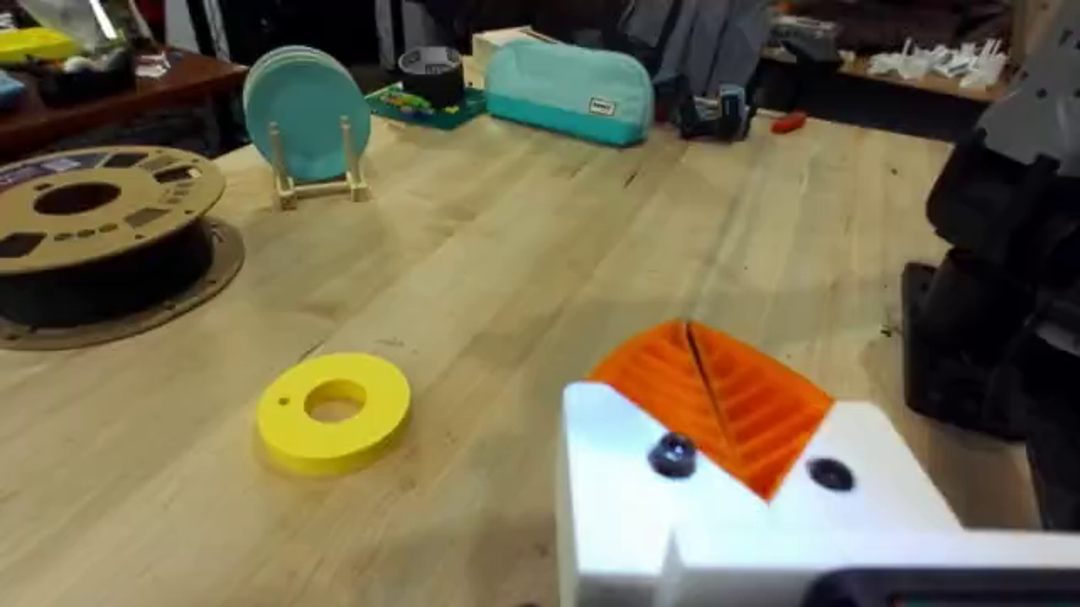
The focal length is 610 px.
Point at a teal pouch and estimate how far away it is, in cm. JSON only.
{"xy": [571, 90], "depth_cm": 76.1}
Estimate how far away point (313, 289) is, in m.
0.489
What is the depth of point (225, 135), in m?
2.585
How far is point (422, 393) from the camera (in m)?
0.399
